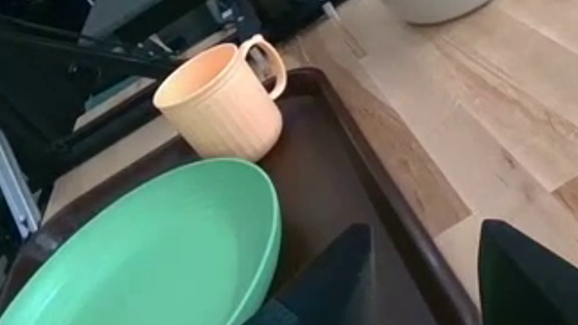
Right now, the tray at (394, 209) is 10.5 inches from the gripper tips.
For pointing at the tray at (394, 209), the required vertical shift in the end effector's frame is down.
